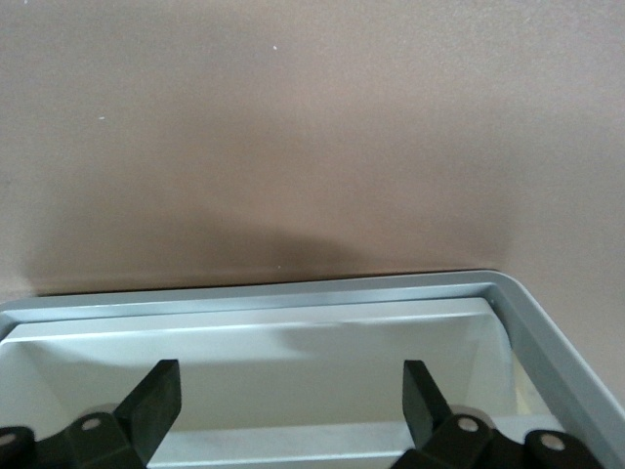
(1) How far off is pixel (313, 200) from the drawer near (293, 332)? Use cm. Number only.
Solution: 6.7
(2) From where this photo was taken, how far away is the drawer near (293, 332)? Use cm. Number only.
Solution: 19.1
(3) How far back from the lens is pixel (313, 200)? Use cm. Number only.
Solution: 18.3
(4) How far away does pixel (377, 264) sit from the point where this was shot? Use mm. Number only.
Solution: 203
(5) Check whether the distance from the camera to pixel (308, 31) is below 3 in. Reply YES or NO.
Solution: NO
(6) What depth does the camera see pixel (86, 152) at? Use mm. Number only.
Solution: 171
